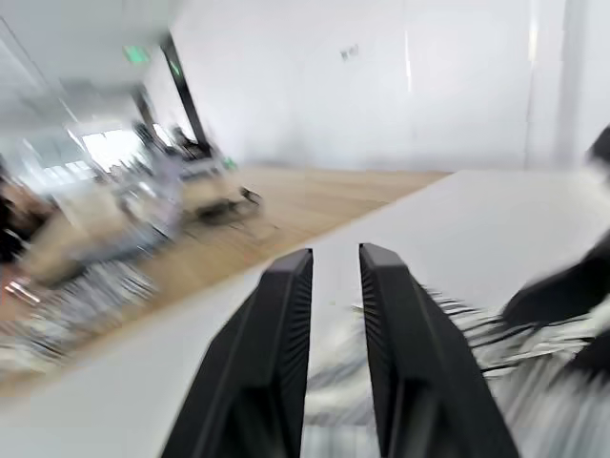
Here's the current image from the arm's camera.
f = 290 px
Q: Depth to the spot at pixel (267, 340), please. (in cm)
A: 6.1
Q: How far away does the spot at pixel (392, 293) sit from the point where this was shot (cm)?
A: 6.8
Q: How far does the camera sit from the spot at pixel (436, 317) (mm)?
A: 64
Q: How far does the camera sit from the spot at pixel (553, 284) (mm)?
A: 166
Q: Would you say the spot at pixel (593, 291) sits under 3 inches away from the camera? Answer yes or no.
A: no
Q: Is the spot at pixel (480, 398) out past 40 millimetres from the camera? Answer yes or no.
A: yes
